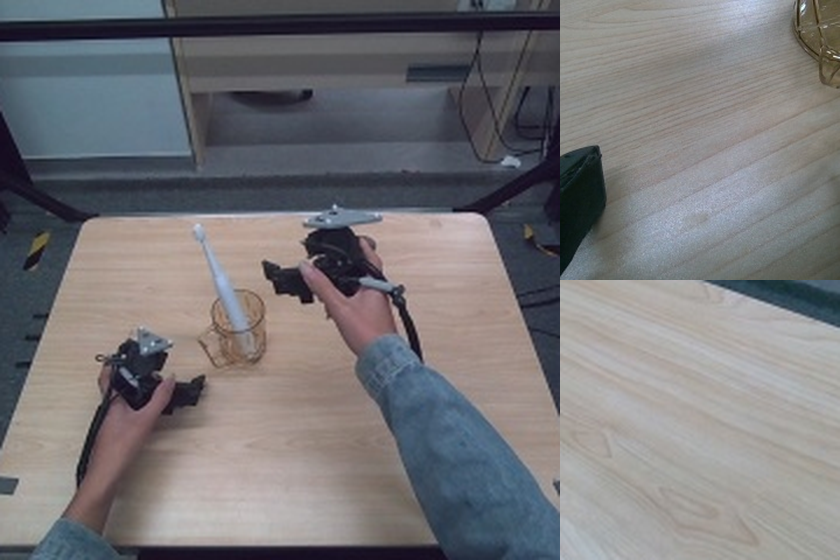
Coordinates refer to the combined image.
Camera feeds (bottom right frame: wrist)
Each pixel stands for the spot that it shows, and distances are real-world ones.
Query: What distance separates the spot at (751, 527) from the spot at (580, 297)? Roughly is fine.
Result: about 238 mm
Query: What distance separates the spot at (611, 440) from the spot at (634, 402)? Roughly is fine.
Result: about 35 mm
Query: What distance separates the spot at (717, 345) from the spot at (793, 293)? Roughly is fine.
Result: about 1059 mm
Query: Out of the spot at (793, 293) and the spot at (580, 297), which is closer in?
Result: the spot at (580, 297)
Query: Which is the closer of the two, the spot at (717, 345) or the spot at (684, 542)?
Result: the spot at (684, 542)
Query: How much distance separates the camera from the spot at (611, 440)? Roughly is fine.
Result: about 324 mm
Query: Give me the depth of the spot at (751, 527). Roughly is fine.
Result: about 292 mm
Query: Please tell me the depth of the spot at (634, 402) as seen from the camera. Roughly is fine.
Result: about 345 mm
